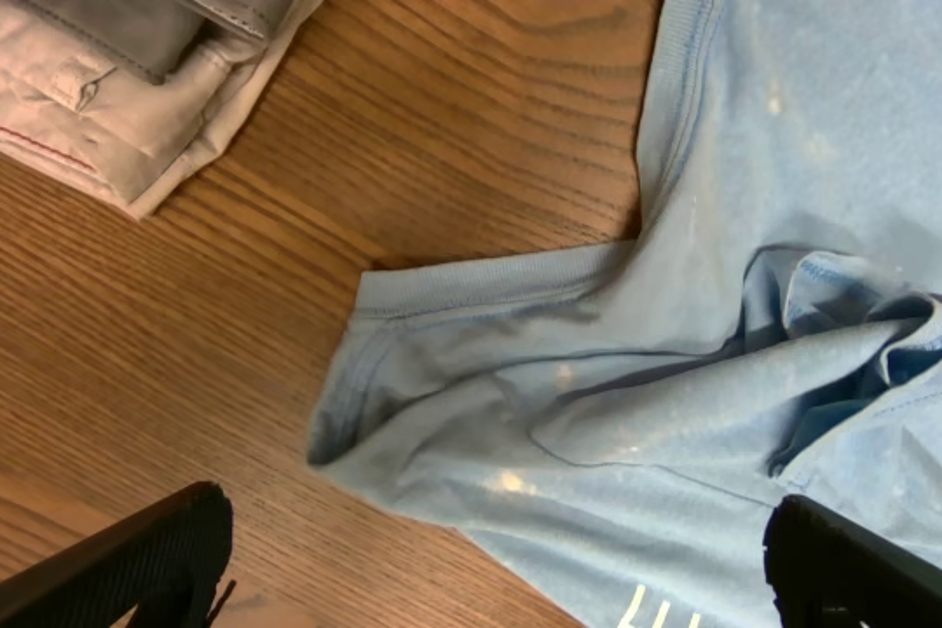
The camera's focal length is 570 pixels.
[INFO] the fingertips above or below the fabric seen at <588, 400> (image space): below
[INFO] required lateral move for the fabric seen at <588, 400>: right
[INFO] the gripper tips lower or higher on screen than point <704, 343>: lower
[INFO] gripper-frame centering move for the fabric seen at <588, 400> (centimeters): right by 3, down by 5
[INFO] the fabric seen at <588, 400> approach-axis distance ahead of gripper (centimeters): 11
